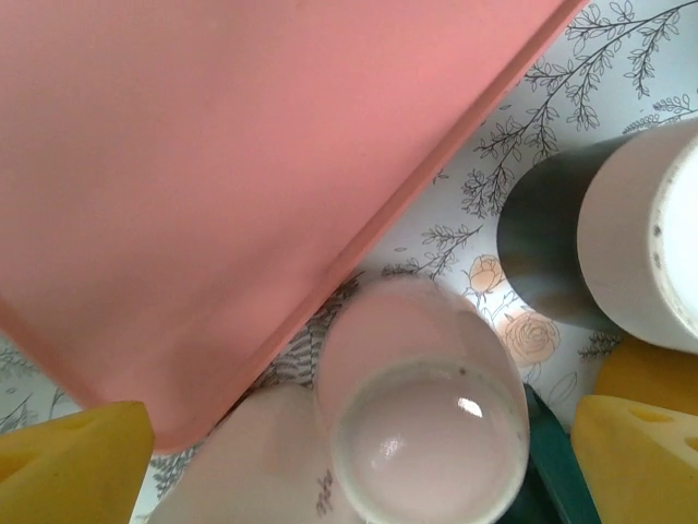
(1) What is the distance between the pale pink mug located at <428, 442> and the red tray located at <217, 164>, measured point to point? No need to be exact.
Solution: 7 inches
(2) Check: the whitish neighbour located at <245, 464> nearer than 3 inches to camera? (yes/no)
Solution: no
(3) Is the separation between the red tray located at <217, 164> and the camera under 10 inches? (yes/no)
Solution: yes
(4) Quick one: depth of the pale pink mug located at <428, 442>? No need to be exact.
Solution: 4 inches
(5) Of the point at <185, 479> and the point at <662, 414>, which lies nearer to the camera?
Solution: the point at <662, 414>
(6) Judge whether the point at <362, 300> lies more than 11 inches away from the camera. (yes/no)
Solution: no
